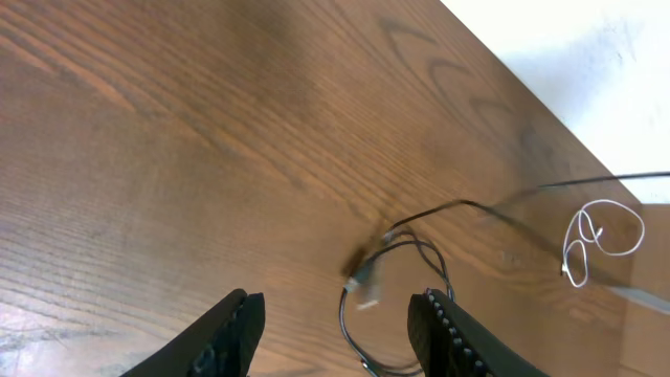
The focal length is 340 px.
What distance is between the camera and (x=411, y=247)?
0.466 metres

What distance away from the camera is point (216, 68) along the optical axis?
336 mm

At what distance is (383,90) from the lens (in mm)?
445

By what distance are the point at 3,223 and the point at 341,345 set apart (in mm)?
340

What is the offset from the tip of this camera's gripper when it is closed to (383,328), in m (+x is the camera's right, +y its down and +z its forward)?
(0.061, 0.147, 0.345)

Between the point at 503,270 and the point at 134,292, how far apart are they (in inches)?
21.10

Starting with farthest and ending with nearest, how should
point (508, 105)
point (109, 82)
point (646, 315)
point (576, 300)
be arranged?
point (646, 315) > point (576, 300) > point (508, 105) > point (109, 82)

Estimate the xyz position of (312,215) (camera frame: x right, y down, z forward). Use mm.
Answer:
(-28, 30, 389)

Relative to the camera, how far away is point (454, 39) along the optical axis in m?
0.517

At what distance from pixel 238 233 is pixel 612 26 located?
55.0 cm

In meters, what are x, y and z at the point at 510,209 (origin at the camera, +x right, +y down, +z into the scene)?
(0.297, 0.036, 0.582)

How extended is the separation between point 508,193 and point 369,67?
335 millimetres

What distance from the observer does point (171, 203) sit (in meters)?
0.314

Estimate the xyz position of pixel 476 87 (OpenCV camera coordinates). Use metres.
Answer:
(0.223, -0.162, 0.542)

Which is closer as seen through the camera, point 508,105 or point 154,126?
point 154,126

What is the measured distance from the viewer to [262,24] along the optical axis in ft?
1.184

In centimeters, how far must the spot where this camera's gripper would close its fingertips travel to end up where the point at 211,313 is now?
3.4

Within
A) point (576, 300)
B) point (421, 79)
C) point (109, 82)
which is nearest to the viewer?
point (109, 82)

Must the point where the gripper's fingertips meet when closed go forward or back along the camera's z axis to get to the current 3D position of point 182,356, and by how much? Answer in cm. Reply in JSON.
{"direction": "back", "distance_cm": 3.6}

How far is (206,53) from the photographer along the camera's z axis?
13.05 inches

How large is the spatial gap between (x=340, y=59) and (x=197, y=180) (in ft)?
0.723

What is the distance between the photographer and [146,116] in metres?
0.304

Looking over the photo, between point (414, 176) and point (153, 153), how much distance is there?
31.7 cm

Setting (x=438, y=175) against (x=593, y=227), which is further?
(x=593, y=227)

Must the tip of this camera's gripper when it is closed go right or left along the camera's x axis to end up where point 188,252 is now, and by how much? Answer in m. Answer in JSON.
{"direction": "left", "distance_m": 0.140}

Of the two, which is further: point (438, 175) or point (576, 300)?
point (576, 300)

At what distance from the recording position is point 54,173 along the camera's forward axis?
0.271 meters
